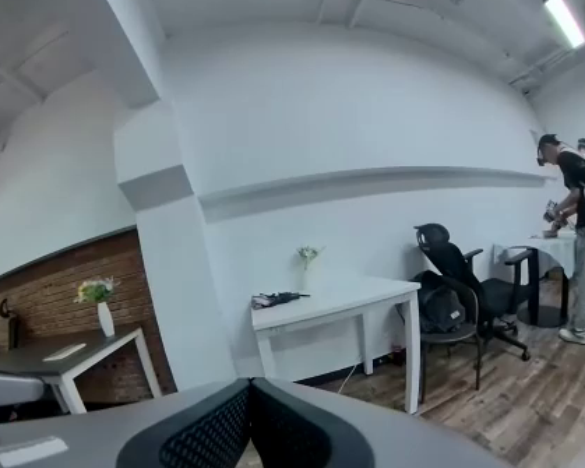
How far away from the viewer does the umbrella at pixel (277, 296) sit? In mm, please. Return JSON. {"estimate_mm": 1074}
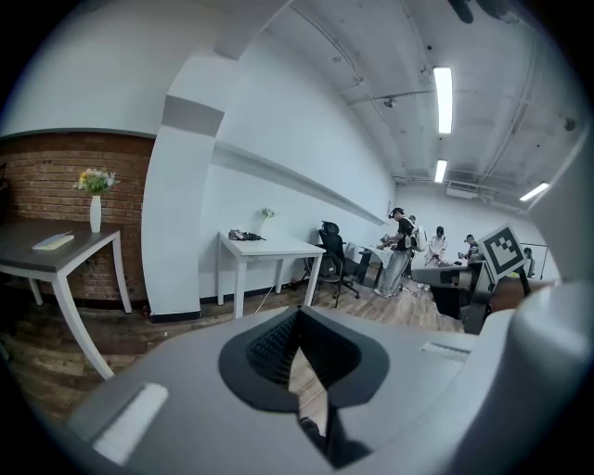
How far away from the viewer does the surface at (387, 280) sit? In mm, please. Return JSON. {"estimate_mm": 2273}
